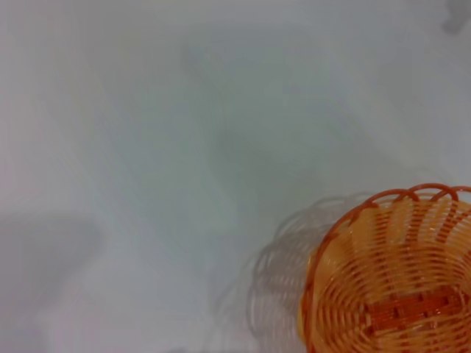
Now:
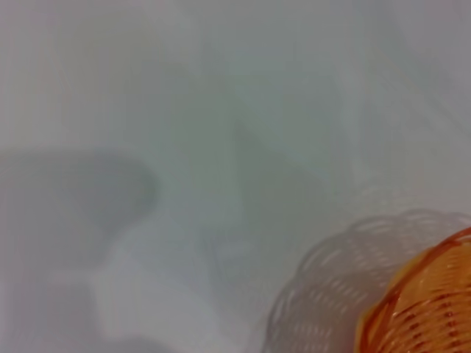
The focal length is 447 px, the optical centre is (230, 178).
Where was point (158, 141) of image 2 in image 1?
[203, 139]
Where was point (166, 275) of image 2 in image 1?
[202, 232]
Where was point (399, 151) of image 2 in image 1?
[377, 170]
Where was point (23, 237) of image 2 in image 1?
[106, 190]
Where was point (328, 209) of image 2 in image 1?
[322, 204]
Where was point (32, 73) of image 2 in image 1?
[122, 83]
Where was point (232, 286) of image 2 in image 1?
[248, 248]
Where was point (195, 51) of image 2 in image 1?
[233, 82]
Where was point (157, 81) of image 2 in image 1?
[205, 98]
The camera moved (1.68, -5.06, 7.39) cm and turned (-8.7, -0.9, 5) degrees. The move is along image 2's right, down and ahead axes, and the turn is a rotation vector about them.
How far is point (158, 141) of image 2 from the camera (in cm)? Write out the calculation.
Same point in image 1: (203, 139)
Lens distortion: small
With the camera's turn undone = (203, 139) rotated by (8.7, 0.9, -5) degrees = (203, 72)
Parallax in y = 72 - 141 = -69 px
Pixels from centre = 72 - 178 = -106 px
Depth = (focal length * move down - pixels from centre * move ahead) / parallax = (447 * (-5.06) - (-106) * 7.39) / (-69) = (-2261.82 - (-783.34)) / (-69) = -1478.48 / (-69) = 21.4 cm
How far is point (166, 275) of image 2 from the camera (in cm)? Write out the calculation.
Same point in image 1: (202, 232)
Lens distortion: small
With the camera's turn undone = (202, 232) rotated by (8.7, 0.9, -5) degrees = (211, 166)
Parallax in y = 166 - 275 = -109 px
Pixels from centre = 166 - 178 = -12 px
Depth = (focal length * move down - pixels from centre * move ahead) / parallax = (447 * (-5.06) - (-12) * 7.39) / (-109) = (-2261.82 - (-88.68)) / (-109) = -2173.14 / (-109) = 19.9 cm
